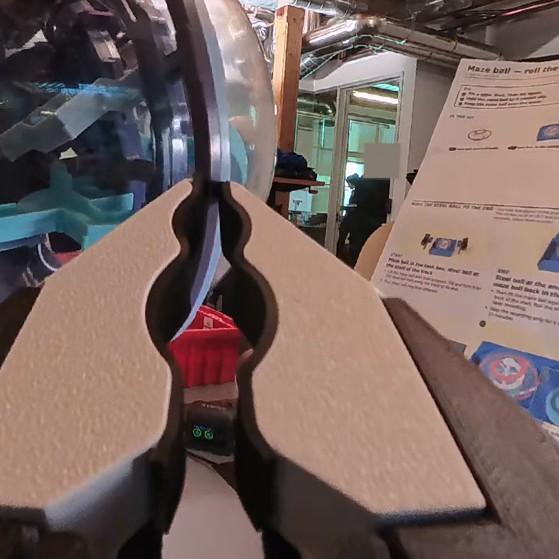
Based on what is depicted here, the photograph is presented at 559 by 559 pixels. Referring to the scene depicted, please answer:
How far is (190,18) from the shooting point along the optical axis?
0.135 meters

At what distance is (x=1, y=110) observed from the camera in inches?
5.84

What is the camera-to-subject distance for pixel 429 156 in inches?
27.89

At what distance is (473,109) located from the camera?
2.282 ft

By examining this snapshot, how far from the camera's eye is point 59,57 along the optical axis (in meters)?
0.147

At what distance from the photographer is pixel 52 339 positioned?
0.273 ft

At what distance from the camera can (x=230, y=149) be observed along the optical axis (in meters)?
0.142
